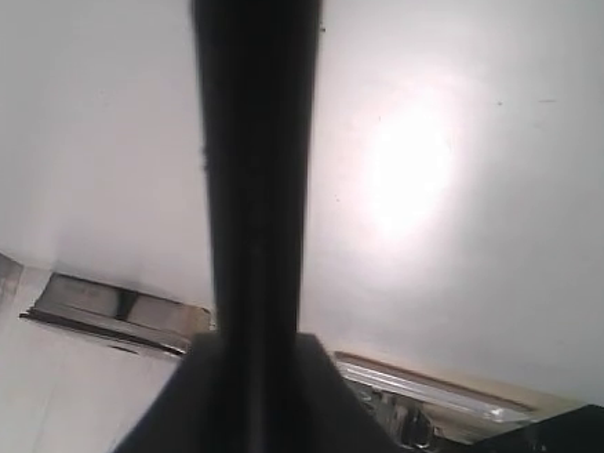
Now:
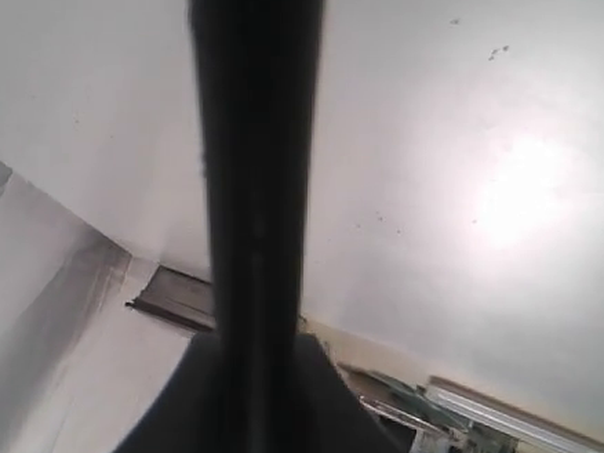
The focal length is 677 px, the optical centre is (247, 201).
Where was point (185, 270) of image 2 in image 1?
[81, 274]
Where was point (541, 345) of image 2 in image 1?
[425, 313]
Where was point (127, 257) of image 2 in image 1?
[18, 268]
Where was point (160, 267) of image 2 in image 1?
[54, 274]
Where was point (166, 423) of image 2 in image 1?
on the gripper
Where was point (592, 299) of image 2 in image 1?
[460, 264]
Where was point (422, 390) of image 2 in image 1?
hidden
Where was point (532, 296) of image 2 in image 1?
[409, 267]
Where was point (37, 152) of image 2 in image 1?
out of view
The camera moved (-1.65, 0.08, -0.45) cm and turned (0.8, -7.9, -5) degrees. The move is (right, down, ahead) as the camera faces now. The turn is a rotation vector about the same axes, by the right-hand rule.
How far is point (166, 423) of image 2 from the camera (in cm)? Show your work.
In image 1: it moves with the camera, so can't triangulate
Depth by eye ≈ 8.7 cm
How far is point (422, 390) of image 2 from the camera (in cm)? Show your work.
In image 1: hidden, so can't triangulate
Depth by eye ≈ 105.9 cm
